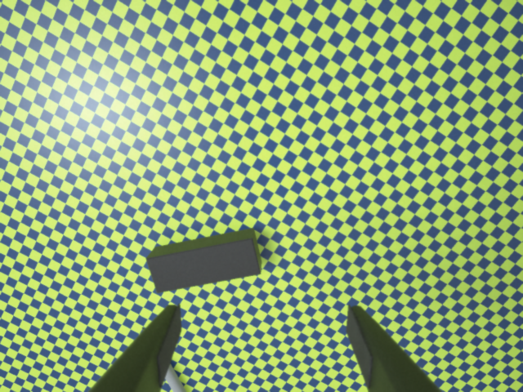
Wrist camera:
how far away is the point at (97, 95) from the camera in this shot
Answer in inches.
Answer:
9.7 inches
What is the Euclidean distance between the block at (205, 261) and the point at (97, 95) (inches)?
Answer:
5.6 inches
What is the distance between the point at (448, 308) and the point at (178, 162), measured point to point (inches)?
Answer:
9.8 inches
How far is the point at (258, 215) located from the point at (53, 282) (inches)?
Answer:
7.2 inches
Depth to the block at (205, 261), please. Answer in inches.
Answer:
9.9 inches
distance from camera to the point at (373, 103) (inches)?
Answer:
9.5 inches
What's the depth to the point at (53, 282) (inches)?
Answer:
11.2 inches
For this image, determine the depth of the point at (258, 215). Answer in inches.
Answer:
10.5 inches
